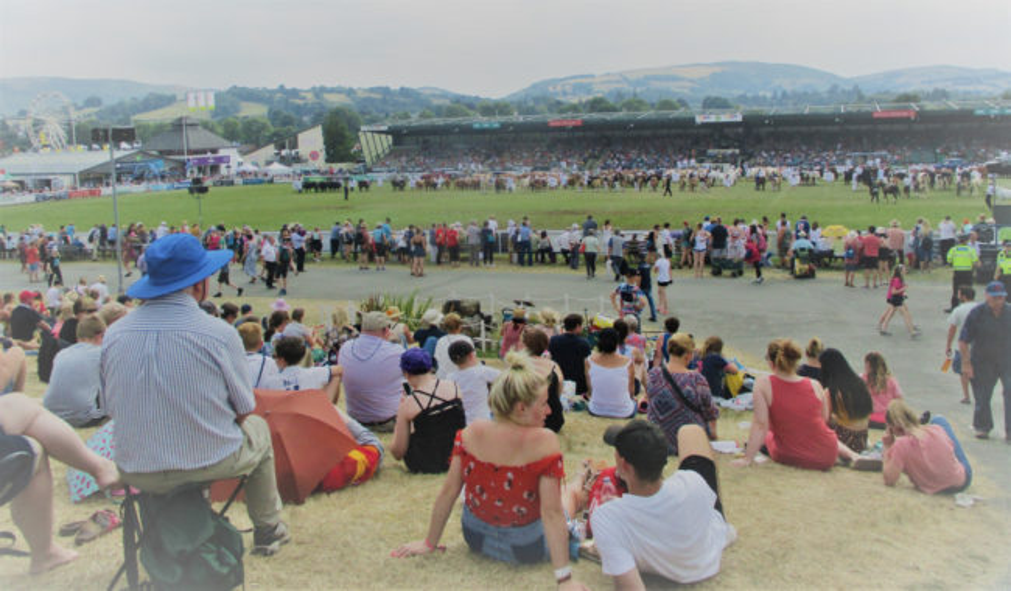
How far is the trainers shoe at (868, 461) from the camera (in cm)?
626.2
